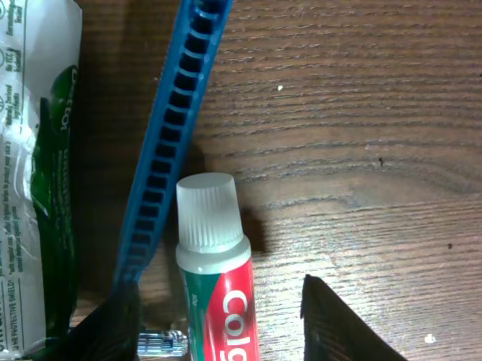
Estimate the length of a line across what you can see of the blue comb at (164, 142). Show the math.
Actual size ≈ 1.2 cm
Opposite edges: (144, 136), (187, 149)
Apparent size = √((187 - 144)² + (149 - 136)²) = 45 px
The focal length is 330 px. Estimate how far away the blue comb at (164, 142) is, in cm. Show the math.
Distance from the camera = focal length × actual size / apparent size = 330 × 1.2 / 45 = 8.8 cm
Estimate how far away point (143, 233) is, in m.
0.096
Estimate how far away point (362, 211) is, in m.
0.112
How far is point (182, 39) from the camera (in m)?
0.082
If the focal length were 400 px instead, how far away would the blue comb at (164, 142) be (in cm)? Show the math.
Distance from the camera = focal length × actual size / apparent size = 400 × 1.2 / 45 = 10.7 cm
